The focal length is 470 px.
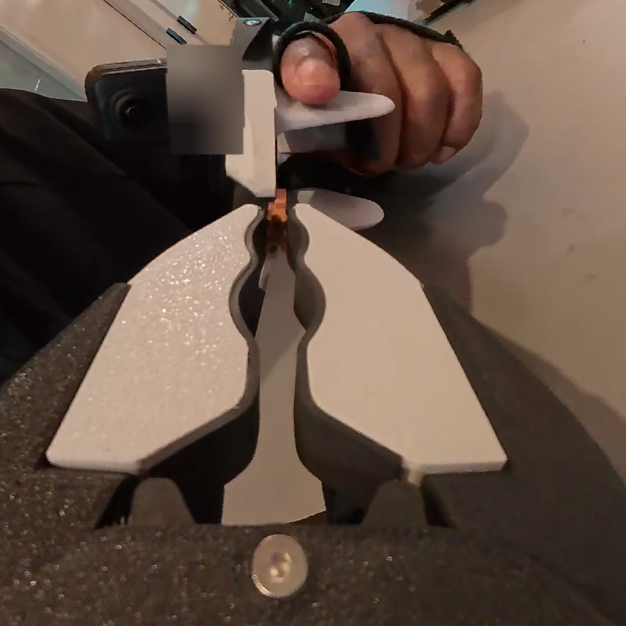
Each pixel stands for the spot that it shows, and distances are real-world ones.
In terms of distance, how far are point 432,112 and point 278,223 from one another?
0.12m

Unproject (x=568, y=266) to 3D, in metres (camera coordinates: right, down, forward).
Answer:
(0.094, -0.019, 0.181)

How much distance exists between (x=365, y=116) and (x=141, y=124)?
5.47 inches

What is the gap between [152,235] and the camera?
36.9 centimetres

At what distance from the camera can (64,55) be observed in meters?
2.35

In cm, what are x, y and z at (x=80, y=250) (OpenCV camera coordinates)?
(-17.3, -4.7, 32.9)

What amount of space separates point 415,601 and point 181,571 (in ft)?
0.08

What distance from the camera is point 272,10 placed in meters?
1.58

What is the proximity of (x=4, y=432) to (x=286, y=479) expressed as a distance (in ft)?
0.65

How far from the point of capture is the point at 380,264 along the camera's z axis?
0.10m

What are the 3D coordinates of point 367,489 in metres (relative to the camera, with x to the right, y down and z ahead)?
(0.007, 0.025, 0.075)

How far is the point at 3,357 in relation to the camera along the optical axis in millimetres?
270

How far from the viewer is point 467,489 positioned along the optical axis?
67 millimetres

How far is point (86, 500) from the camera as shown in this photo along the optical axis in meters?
0.06

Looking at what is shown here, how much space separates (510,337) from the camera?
0.616ft

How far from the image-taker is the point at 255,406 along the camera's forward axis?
0.08 metres
